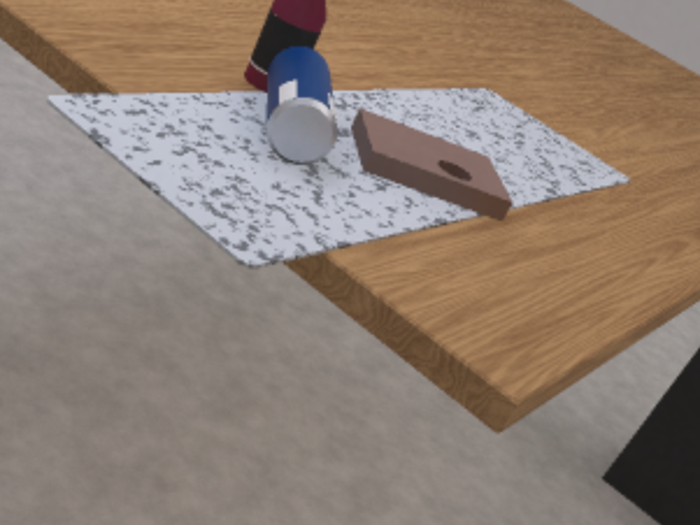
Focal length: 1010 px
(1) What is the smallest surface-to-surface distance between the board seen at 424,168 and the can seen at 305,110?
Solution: About 35 mm.
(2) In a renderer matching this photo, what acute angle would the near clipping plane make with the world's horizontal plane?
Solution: About 65°.
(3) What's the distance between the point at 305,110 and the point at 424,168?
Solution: About 128 mm.
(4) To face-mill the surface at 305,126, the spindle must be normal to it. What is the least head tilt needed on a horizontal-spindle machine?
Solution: About 0°.
